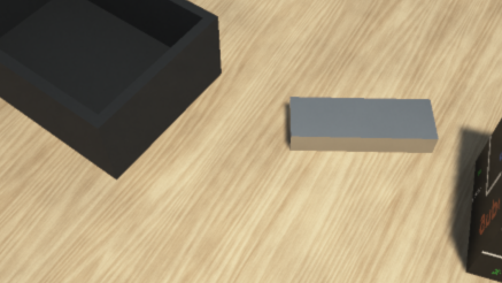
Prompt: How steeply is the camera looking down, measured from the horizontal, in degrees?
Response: 57 degrees

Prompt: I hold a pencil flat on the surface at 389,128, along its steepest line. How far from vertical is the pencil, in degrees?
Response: 90 degrees

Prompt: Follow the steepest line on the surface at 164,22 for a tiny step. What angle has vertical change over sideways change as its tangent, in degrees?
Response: 90 degrees

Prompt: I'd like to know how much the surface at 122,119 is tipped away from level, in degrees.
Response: 90 degrees

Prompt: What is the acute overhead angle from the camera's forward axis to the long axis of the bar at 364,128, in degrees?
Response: 89 degrees

